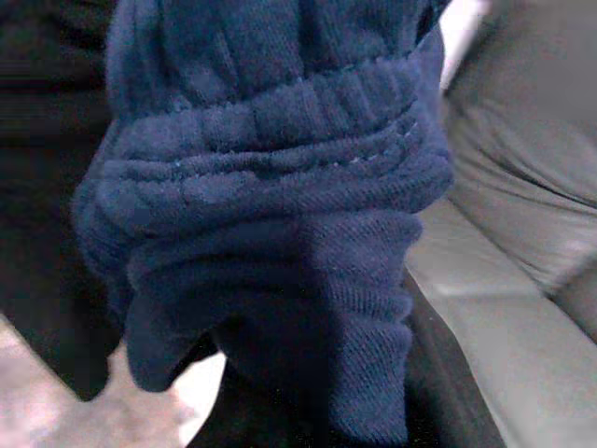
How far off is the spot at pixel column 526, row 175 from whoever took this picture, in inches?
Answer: Roughly 31.5 in from the viewpoint.
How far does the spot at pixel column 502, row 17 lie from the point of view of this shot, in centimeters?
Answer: The spot at pixel column 502, row 17 sits about 86.3 cm away.
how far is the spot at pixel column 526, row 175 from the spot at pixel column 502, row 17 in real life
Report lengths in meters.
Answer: Around 0.375 m, point to point.
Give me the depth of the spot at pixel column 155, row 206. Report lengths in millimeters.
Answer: 62 mm or so.
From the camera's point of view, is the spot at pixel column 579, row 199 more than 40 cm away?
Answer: Yes.
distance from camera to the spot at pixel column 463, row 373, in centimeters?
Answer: Its depth is about 6.2 cm.
